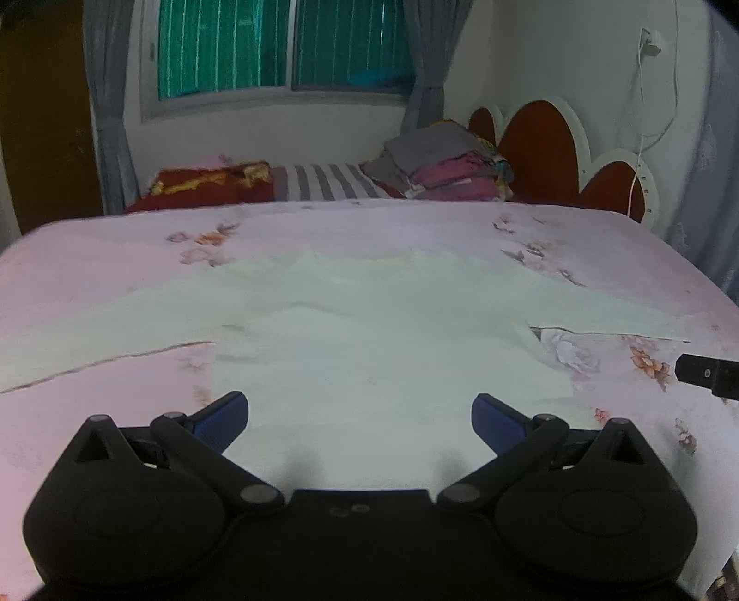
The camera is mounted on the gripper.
**Question:** Which of the two, the surface at (222, 95) or the surface at (103, 319), is further from the camera?
**Answer:** The surface at (222, 95).

**Question:** The surface at (409, 320) and the surface at (152, 293): distance?
**Answer:** 32.2 centimetres.

**Question:** Where along the depth axis is the surface at (293, 149), counting from the camera?
**Answer:** 178.8 centimetres.

**Question:** Quick one: the surface at (639, 399) nearer the lens than the surface at (152, 293)? Yes or no?
**Answer:** Yes.

**Question:** Which has more distance from the camera: the surface at (409, 320) or the surface at (413, 160)?
**Answer:** The surface at (413, 160).

**Question:** If I drew a straight line from the surface at (413, 160) to the surface at (222, 95), how long would it be?
**Answer:** 112.7 centimetres.

**Question:** What's the straight distance from the surface at (293, 149) over to the surface at (103, 319)?
**Answer:** 174.1 centimetres.

